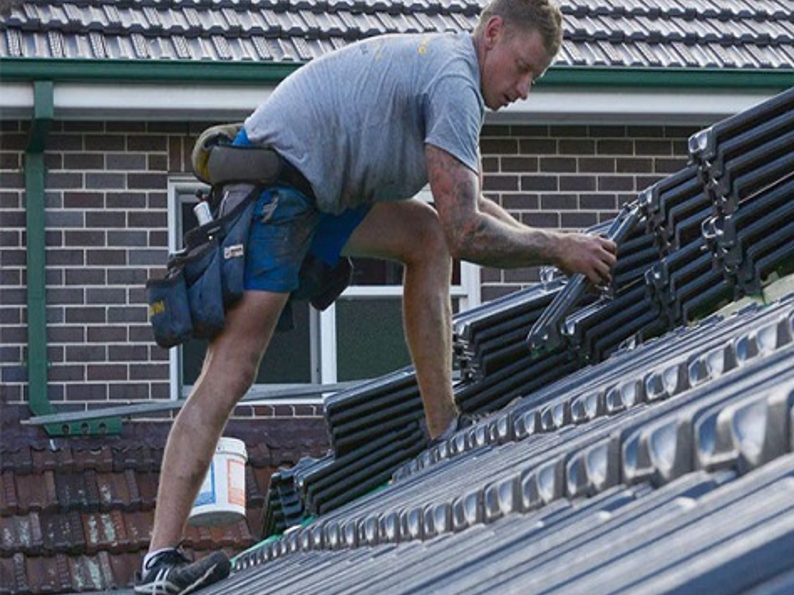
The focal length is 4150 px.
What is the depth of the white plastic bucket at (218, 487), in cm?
1575.8
